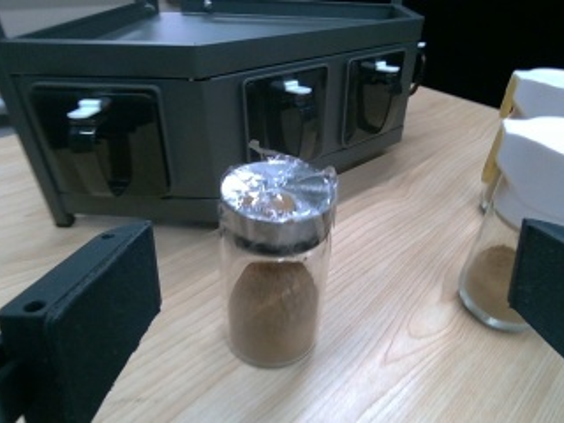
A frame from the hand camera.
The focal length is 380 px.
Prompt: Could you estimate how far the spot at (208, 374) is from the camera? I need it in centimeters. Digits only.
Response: 22.6

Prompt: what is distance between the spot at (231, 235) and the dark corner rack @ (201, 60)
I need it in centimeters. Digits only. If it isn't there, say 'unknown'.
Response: 13.3

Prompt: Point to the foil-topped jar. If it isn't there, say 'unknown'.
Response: (275, 265)

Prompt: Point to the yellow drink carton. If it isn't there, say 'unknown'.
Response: unknown

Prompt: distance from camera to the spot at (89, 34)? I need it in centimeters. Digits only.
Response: 34.7

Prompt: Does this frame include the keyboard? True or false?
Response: false

